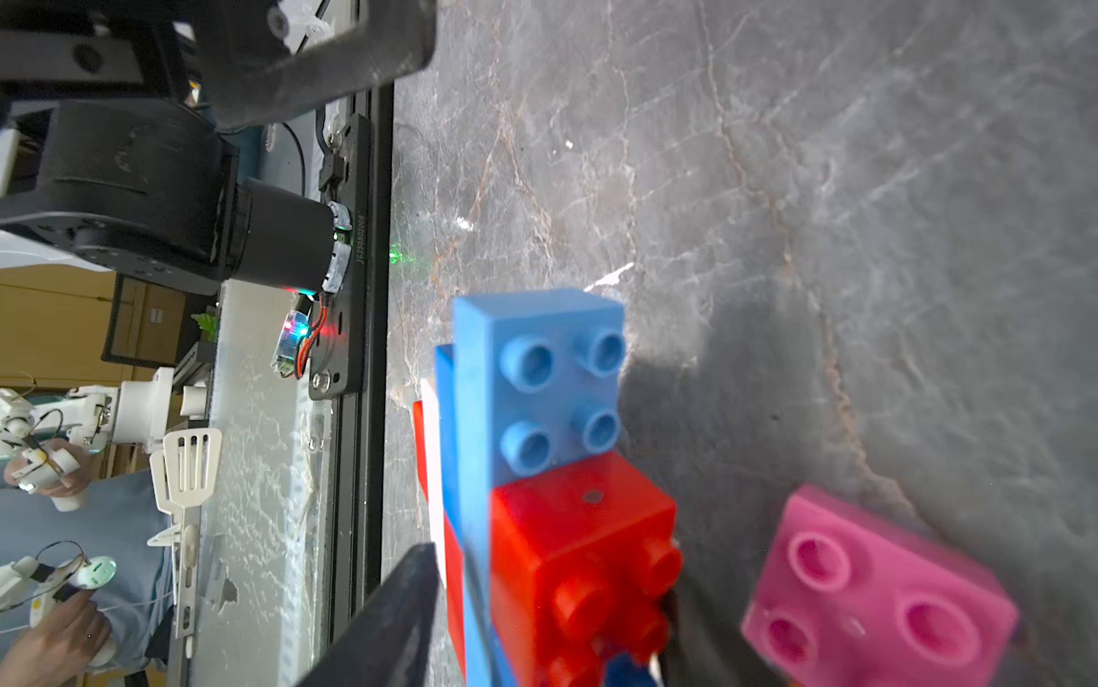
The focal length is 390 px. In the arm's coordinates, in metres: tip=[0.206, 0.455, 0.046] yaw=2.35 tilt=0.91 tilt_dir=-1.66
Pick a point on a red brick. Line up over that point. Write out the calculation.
Red brick: at (585, 553)
Going straight down, the gripper lands at: (540, 562)
Offset right in the image ≈ 0.027 m
Offset up in the image ≈ 0.011 m
Image right, in the arm's axes = (cos(yaw), sin(yaw)) = (cos(2.35), sin(2.35)) = (-0.703, 0.711)
Image up, in the arm's axes = (-sin(yaw), cos(yaw)) = (-0.711, -0.703)
Move = offset right · image right + offset up · image up = 0.027 · (-0.703, 0.711) + 0.011 · (-0.711, -0.703) = (-0.027, 0.011) m
Goal = tip + move = (0.206, 0.455) + (-0.027, 0.011) = (0.179, 0.466) m
Distance to move = √((-0.027)² + 0.011²) = 0.029 m
Lined up already (within 0.02 m)? 0.029 ≥ 0.02, so no
